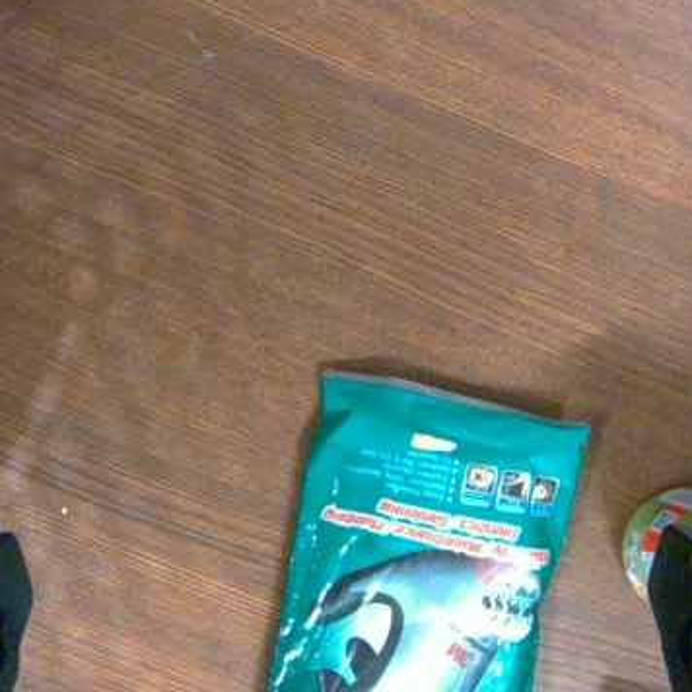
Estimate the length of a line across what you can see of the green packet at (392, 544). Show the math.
Real size: about 12.9 cm
Edge pixels: (297, 527), (551, 575)
Apparent size = sqrt((551 - 297)^2 + (575 - 527)^2) = 258 px
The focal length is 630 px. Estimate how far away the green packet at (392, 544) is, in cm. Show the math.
Distance = focal length * real size / apparent size = 630 * 12.9 / 258 = 31.5 cm
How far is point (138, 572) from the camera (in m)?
0.324
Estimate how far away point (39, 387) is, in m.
0.330
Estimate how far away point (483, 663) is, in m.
0.309
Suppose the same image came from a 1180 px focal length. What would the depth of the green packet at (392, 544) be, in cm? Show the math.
Distance = focal length * real size / apparent size = 1180 * 12.9 / 258 = 59.0 cm
